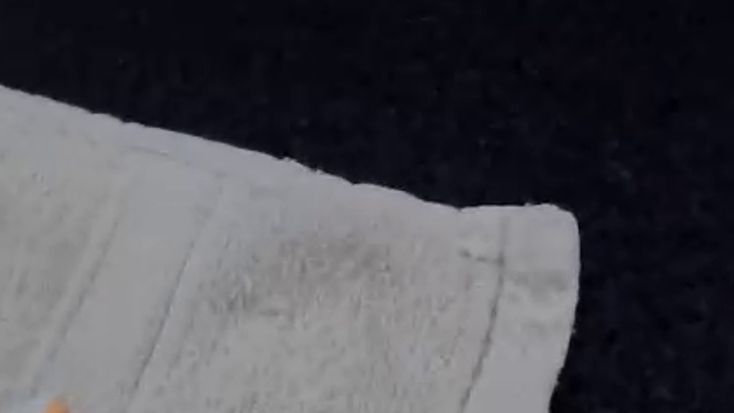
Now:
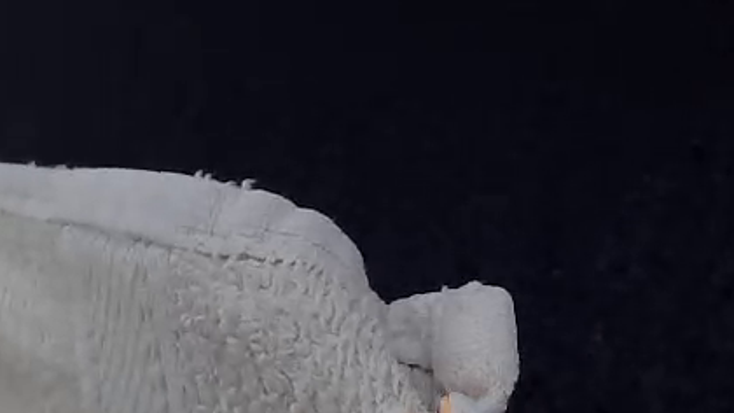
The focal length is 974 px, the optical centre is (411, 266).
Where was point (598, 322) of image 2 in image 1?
[391, 107]
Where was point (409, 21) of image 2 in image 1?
out of view
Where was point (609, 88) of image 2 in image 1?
out of view
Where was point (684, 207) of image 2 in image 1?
out of view
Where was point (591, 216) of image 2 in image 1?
out of view
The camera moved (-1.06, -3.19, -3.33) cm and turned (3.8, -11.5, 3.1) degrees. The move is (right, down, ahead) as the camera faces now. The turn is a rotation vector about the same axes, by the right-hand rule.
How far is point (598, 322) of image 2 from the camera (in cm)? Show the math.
Same point in image 1: (391, 107)
Lens distortion: small
Without the rotation = (391, 107) rotated by (-3.8, 11.5, -3.1) degrees = (581, 167)
Shift in y = 167 - 322 = -155 px
Pixels from centre = 167 - 266 = -99 px
Depth = (focal length · move down - pixels from centre · move ahead) / shift = (974 · (-3.19) - (-99) · (-3.33)) / (-155) = (-3107.06 - 329.67) / (-155) = -3436.73 / (-155) = 22.2 cm
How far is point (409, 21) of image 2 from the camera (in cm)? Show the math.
Same point in image 1: out of view, so can't triangulate
Depth ≈ 29.0 cm
